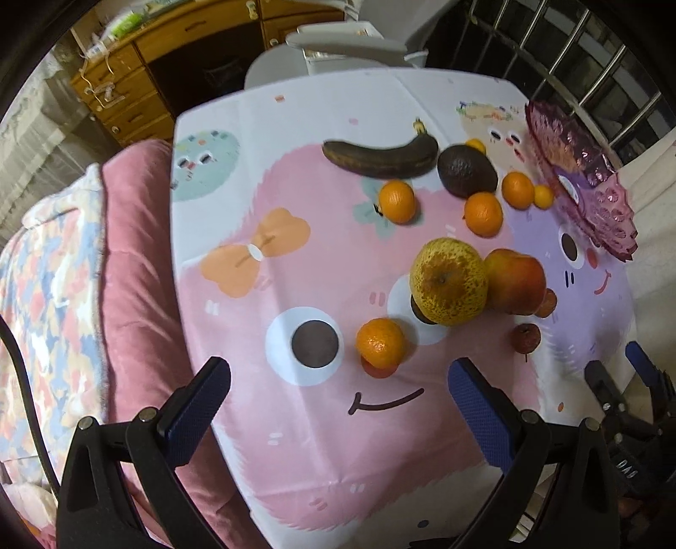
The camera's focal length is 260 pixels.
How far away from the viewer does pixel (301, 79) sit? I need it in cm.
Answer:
30.1 cm
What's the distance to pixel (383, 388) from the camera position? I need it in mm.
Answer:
214 mm
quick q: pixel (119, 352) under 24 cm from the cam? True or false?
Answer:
False
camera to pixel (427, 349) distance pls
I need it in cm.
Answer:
22.2 cm
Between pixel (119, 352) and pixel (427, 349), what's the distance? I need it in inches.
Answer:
19.0 in
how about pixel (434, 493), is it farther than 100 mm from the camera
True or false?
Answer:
True
